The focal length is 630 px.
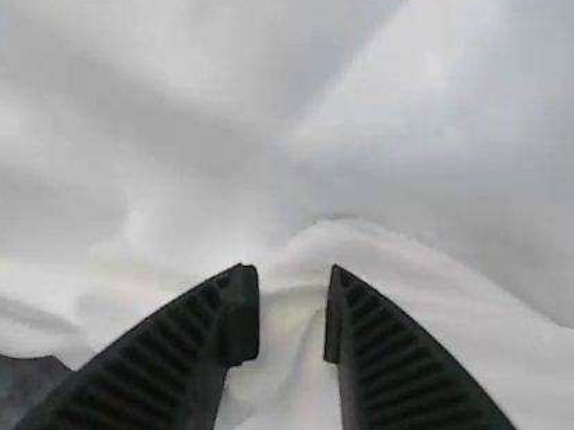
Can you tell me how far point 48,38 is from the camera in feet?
0.391

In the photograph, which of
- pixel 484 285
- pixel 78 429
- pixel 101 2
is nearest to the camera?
pixel 78 429

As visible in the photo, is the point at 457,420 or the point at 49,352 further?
the point at 49,352

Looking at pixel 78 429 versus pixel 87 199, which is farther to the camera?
pixel 87 199

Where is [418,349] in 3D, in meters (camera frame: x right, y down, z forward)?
(0.022, 0.022, 0.104)

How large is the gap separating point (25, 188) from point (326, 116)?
6.2 centimetres

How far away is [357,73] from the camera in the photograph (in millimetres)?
124

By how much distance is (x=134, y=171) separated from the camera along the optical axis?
0.426 ft

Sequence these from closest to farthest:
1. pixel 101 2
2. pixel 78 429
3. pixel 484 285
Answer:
pixel 78 429, pixel 101 2, pixel 484 285

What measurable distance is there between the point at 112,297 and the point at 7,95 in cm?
4.5

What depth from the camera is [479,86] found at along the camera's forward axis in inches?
4.89

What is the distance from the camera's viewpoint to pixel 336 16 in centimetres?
12.2

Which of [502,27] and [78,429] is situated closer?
[78,429]

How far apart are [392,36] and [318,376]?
74 millimetres

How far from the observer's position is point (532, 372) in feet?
0.467

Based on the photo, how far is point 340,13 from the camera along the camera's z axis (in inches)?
4.80

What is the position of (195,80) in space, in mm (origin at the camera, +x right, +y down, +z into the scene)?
(-18, -27, 123)

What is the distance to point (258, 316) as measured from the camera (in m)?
0.123

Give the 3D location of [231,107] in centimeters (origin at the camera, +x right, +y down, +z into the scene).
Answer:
(-1.1, -2.1, 12.5)

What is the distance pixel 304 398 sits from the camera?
141 millimetres

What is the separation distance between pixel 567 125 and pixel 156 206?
8.7 centimetres

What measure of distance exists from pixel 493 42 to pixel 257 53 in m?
0.047

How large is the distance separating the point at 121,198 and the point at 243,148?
0.090 feet
